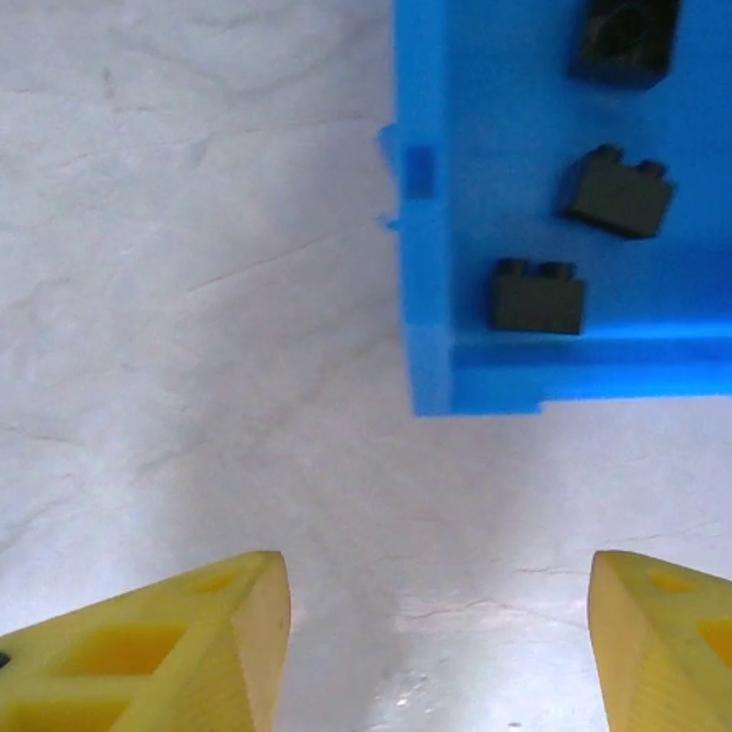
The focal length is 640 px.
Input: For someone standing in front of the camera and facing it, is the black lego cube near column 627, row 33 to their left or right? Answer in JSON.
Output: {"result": "left"}
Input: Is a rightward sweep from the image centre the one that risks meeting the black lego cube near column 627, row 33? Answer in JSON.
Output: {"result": "yes"}
